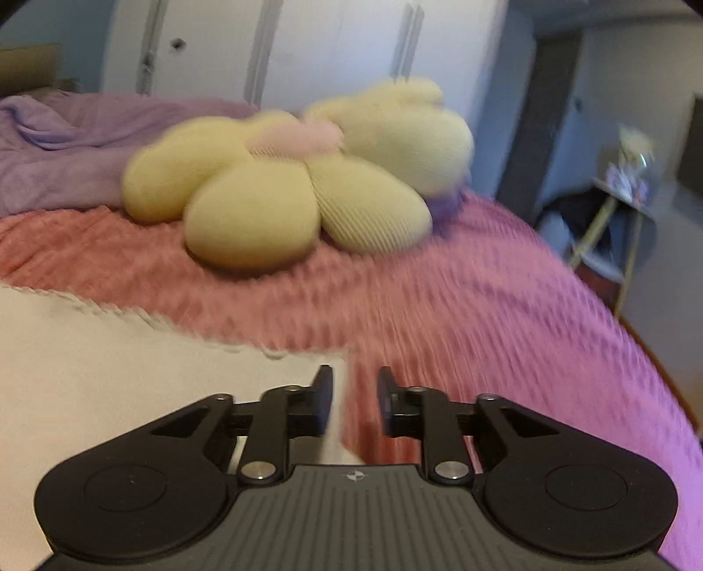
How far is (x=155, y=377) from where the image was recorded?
0.166 m

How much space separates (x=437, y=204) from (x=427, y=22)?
1638 mm

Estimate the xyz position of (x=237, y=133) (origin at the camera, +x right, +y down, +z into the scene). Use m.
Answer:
(-0.191, -0.263, 0.457)

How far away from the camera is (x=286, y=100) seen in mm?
1591

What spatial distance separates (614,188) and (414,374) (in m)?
1.729

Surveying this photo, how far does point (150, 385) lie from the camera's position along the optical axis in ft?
0.528

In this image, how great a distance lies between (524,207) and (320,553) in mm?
3169

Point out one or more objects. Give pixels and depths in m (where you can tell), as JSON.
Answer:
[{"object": "big yellow flower cushion", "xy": [286, 188], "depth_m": 0.355}, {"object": "small side table", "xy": [632, 204]}]

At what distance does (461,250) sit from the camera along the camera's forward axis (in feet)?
1.459

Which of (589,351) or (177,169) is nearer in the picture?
(589,351)

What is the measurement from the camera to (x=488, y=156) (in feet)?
10.017

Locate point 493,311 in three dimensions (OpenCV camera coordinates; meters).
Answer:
(0.138, 0.014, 0.309)

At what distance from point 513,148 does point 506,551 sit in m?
3.686

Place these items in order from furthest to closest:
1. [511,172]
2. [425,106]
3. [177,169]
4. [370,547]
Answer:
[511,172]
[425,106]
[177,169]
[370,547]

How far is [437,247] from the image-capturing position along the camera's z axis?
431 mm

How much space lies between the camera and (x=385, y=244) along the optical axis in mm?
373

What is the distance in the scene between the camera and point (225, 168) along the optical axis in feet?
1.262

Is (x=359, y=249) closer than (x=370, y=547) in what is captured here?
No
